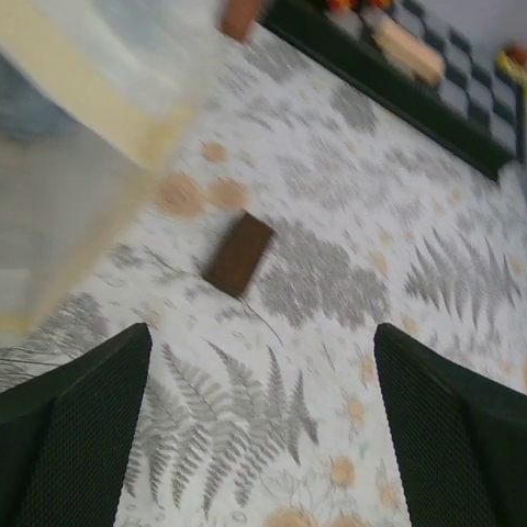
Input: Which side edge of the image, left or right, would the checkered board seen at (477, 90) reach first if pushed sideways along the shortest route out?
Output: Right.
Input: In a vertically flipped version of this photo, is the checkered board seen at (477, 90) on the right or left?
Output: Right.
